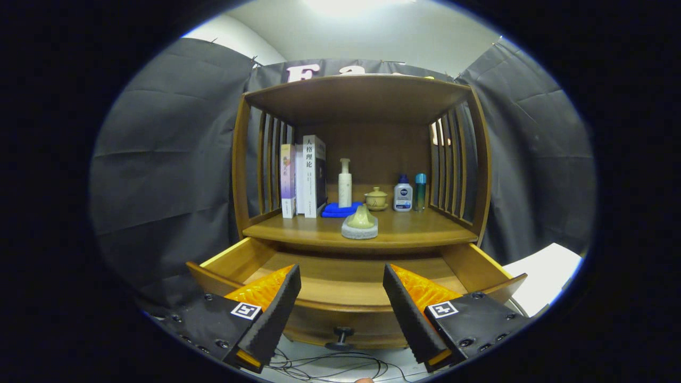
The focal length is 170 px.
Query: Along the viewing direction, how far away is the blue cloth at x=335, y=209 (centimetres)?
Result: Estimated at 50.0 centimetres.
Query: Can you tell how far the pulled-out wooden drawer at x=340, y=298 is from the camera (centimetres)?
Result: Looks like 28.5 centimetres.
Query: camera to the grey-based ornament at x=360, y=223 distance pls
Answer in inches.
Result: The depth is 13.2 inches.
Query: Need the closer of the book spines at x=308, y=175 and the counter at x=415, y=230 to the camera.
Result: That would be the counter.
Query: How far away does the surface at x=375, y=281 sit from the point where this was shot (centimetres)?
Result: The depth is 33.7 centimetres.
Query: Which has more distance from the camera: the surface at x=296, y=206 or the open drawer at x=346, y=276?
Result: The surface at x=296, y=206.
